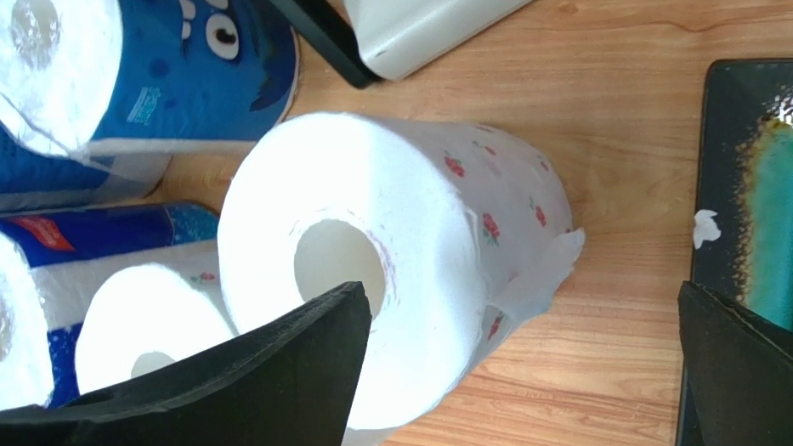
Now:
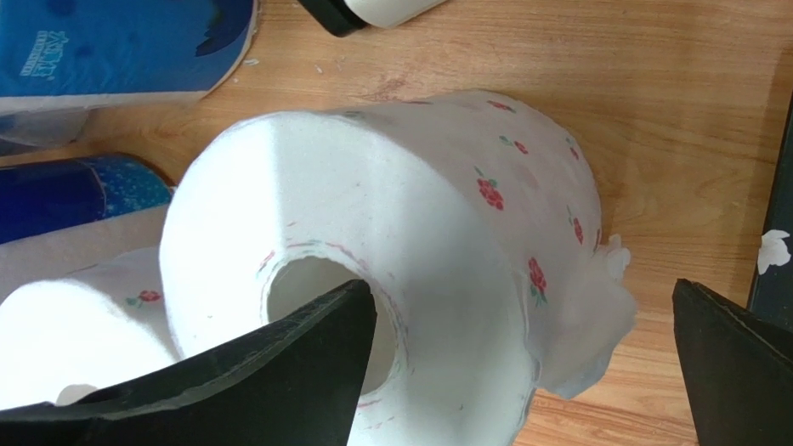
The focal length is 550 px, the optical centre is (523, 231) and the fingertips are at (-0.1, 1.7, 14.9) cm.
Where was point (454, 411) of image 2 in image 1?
[429, 331]
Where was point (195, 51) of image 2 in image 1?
[249, 107]
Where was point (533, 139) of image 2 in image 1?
[503, 148]
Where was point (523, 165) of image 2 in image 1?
[489, 159]
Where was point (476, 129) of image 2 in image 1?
[451, 132]
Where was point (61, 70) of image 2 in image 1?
[153, 118]
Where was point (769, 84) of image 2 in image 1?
[694, 99]
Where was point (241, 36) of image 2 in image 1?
[285, 96]
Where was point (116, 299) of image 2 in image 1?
[185, 276]
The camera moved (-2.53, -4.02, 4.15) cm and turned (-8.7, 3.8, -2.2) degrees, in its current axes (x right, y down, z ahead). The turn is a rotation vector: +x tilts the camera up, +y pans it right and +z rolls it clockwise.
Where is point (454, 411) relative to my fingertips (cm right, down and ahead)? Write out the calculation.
Match in image 1: (429, 331)
Lens distortion: small
Without the rotation = (429, 331) rotated by (8.7, -3.8, 2.2) degrees = (390, 243)
Parallax in y = 243 - 411 = -168 px
Pixels from centre = 243 - 231 = 12 px
Depth = (focal length * move down - pixels from centre * move ahead) / parallax = (550 * (-4.02) - 12 * 4.15) / (-168) = (-2211 - 49.8) / (-168) = -2260.8 / (-168) = 13.5 cm
Right of the camera = (x - centre x) * depth / focal length = (454 - 523) * 13.5 / 550 = -1.7 cm
Down from the camera = (y - centre y) * depth / focal length = (411 - 231) * 13.5 / 550 = 4.4 cm
Offset = (right, down, depth) - fingertips = (-1.7, 4.4, 13.5) - (-0.1, 1.7, 14.9) = (-1.6, 2.7, -1.4) cm
Between the fingers? maybe
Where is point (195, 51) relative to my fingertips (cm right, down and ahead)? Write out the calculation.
Match in image 1: (249, 107)
Lens distortion: small
Without the rotation = (249, 107) rotated by (8.7, -3.8, 2.2) degrees = (194, -4)
Parallax in y = -4 - 51 = -55 px
Pixels from centre = -4 - 231 = -235 px
Depth = (focal length * move down - pixels from centre * move ahead) / parallax = (550 * (-4.02) - (-235) * 4.15) / (-55) = (-2211 - (-975.25)) / (-55) = -1235.75 / (-55) = 22.5 cm
Right of the camera ≈ -13.6 cm
Down from the camera ≈ -7.5 cm
Offset = (right, down, depth) - fingertips = (-13.6, -7.5, 22.5) - (-0.1, 1.7, 14.9) = (-13.5, -9.2, 7.6) cm
Between the fingers? no
